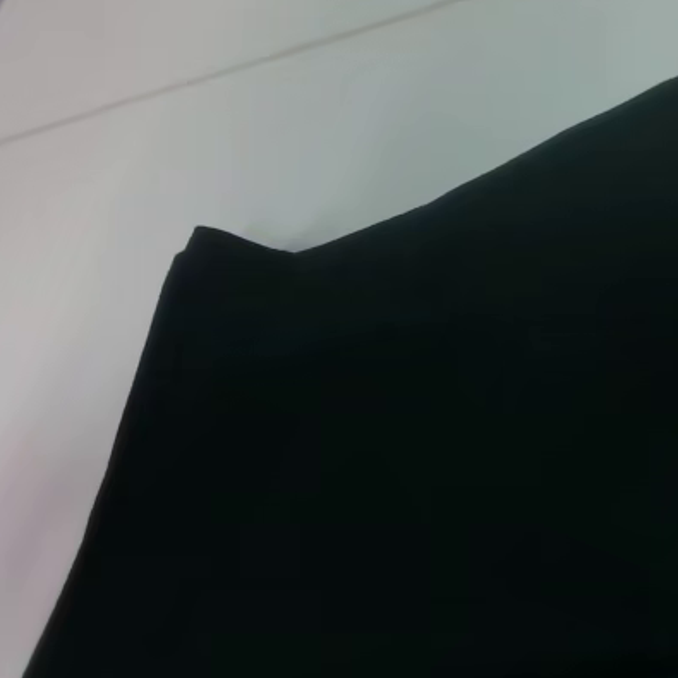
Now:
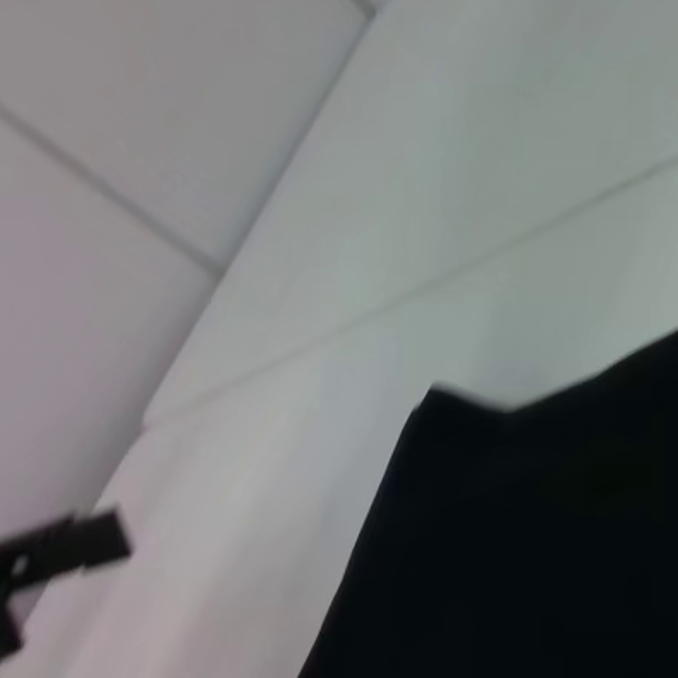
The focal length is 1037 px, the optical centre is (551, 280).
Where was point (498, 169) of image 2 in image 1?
out of view
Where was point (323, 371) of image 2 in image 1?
[153, 144]
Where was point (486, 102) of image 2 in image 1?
out of view
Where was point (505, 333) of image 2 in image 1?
[406, 147]
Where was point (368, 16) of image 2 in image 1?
out of view
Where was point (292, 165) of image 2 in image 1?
out of view
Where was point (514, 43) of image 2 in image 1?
out of view
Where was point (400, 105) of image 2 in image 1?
out of view
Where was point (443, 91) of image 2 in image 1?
out of view
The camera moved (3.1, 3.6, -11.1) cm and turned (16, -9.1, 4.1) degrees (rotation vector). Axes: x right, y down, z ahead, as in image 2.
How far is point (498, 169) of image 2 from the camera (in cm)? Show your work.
Same point in image 1: out of view, so can't triangulate
Estimated depth ≈ 64.5 cm
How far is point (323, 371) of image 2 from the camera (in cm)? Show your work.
Same point in image 1: (153, 144)
Lens distortion: small
With the camera's turn undone = (153, 144) rotated by (-16, 9.1, -4.1) degrees = (333, 457)
Shift in y = 457 - 371 = 86 px
Pixels from centre = 457 - 280 = 177 px
Depth = (focal length · move down - pixels from centre · move ahead) / shift = (1037 · 3.6 - 177 · (-11.1)) / 86 = (3733.2 - (-1964.7)) / 86 = 5697.9 / 86 = 66.3 cm
